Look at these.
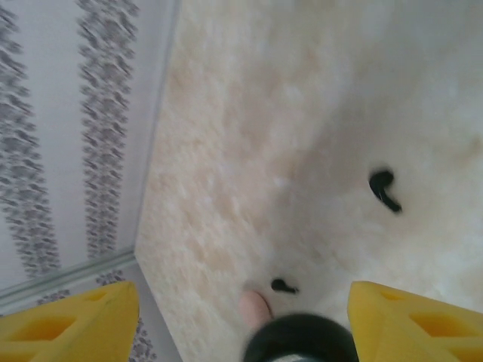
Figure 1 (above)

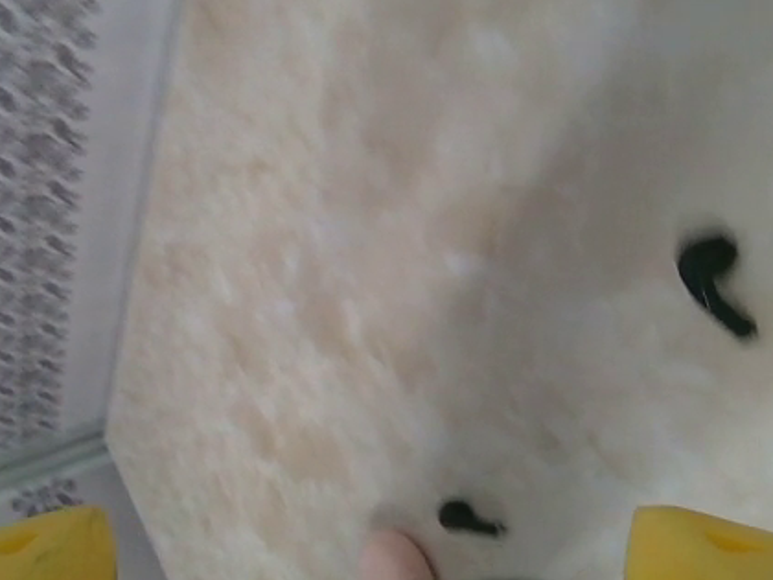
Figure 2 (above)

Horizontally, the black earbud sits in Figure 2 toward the right.
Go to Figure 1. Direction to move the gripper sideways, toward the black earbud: right.
